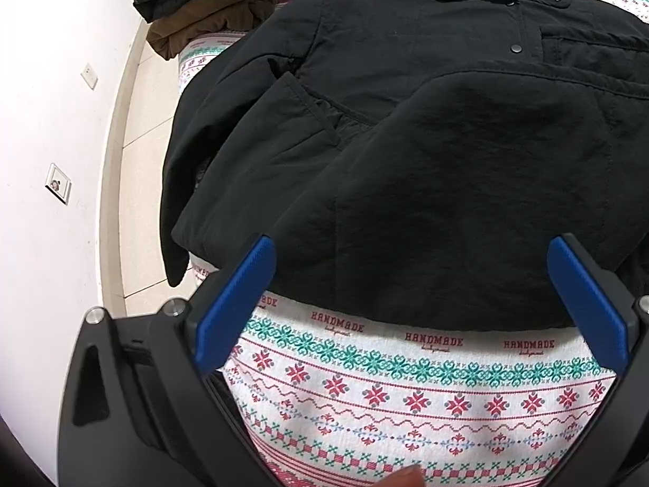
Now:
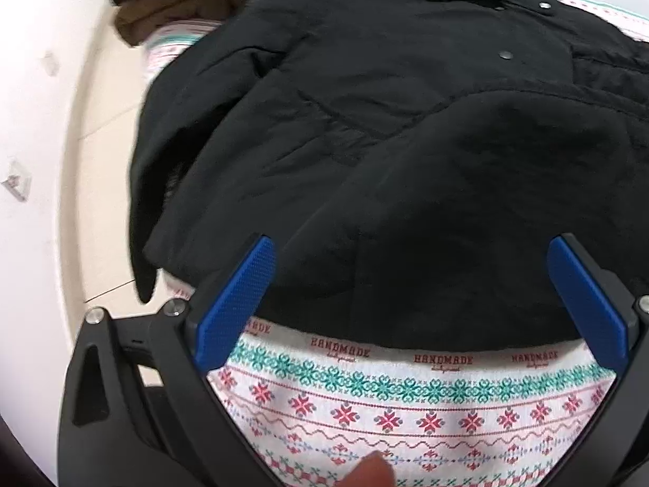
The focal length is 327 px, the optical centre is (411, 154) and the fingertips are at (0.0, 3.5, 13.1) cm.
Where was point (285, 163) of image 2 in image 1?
[292, 153]
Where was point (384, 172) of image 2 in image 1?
[359, 153]
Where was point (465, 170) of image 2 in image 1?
[426, 149]
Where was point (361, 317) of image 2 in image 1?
[345, 288]
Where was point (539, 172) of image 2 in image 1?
[499, 149]
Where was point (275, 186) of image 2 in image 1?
[281, 172]
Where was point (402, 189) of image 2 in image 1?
[370, 167]
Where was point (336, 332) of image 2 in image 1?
[328, 304]
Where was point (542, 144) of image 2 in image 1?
[499, 121]
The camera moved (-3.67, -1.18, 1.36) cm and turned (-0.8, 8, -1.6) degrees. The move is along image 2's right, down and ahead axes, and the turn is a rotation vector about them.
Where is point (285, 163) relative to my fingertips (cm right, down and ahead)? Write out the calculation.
In image 1: (292, 153)
Lens distortion: small
Corrected for the turn = (292, 153) rotated by (0.8, -8, 1.6) degrees = (237, 144)
Shift in x = 237 - 285 = -48 px
Pixels from centre = 237 - 411 = -174 px
Depth = (focal length × move right - pixels from centre × move ahead) / shift = (327 × (-3.67) - (-174) × 1.36) / (-48) = (-1200.09 - (-236.64)) / (-48) = -963.45 / (-48) = 20.1 cm
Right of the camera ≈ -8.2 cm
Down from the camera ≈ 0.6 cm
Offset = (right, down, depth) - fingertips = (-8.2, 0.6, 20.1) - (0.0, 3.5, 13.1) = (-8.2, -2.9, 7.0) cm
Between the fingers? no
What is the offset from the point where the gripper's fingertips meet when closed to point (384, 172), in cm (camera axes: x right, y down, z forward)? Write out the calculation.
In image 1: (359, 153)
Lens distortion: small
Corrected for the turn = (359, 153) rotated by (0.8, -8, 1.6) degrees = (311, 146)
Shift in x = 311 - 384 = -73 px
Pixels from centre = 311 - 411 = -100 px
Depth = (focal length × move right - pixels from centre × move ahead) / shift = (327 × (-3.67) - (-100) × 1.36) / (-73) = (-1200.09 - (-136)) / (-73) = -1064.09 / (-73) = 14.6 cm
Right of the camera = (x - centre x) × depth / focal length = (384 - 411) × 14.6 / 327 = -1.2 cm
Down from the camera = (y - centre y) × depth / focal length = (172 - 154) × 14.6 / 327 = 0.8 cm
Offset = (right, down, depth) - fingertips = (-1.2, 0.8, 14.6) - (0.0, 3.5, 13.1) = (-1.2, -2.7, 1.5) cm
Between the fingers? no
